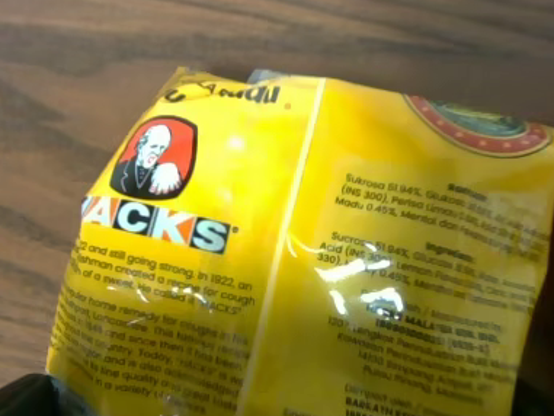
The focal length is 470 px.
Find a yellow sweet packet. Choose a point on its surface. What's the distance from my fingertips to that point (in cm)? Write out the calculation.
Where the fingertips would meet: at (266, 402), depth ≈ 9.5 cm
Yellow sweet packet: at (304, 277), depth ≈ 8.3 cm
Forward = object depth - fingertip depth = 8.3 - 9.5 = -1.2 cm
Right of the fingertips ≈ 0.7 cm
Down from the fingertips ≈ -2.6 cm
Distance = √(forward² + right² + down²) = √((-1.2)² + 0.7² + (-2.6)²) = 2.9 cm
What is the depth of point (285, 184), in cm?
8.7
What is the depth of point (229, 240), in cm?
8.6
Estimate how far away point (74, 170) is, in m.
0.15
